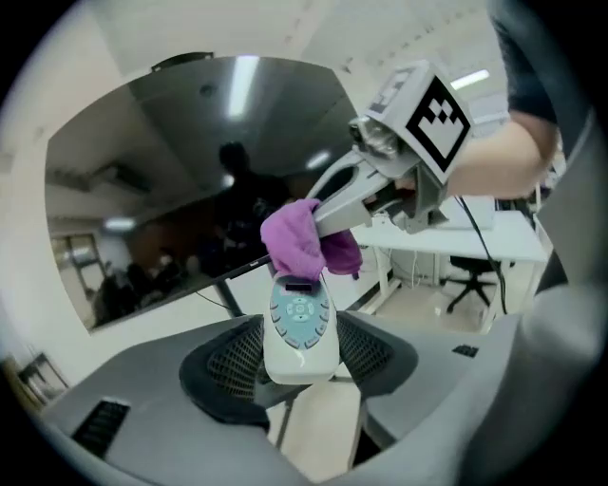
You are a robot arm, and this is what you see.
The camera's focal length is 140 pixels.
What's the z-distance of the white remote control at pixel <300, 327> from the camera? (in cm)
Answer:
Maybe 8.3cm.
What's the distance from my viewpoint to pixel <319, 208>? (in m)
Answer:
Its depth is about 0.143m.
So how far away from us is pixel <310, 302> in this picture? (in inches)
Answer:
Close to 3.7in.
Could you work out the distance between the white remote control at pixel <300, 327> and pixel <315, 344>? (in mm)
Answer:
It's about 14mm.
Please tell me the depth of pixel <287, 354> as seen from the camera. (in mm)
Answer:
That's 74mm.
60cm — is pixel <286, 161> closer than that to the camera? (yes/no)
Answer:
yes
